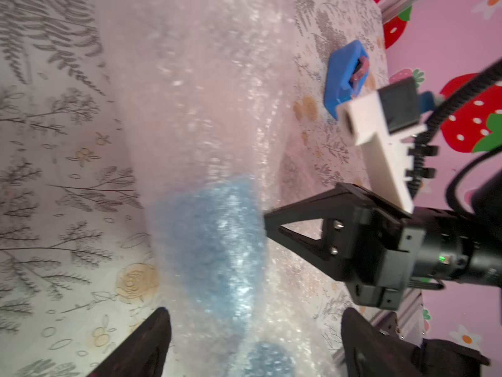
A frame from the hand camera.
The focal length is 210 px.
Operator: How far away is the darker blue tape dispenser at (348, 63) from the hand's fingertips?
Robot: 39.5 centimeters.
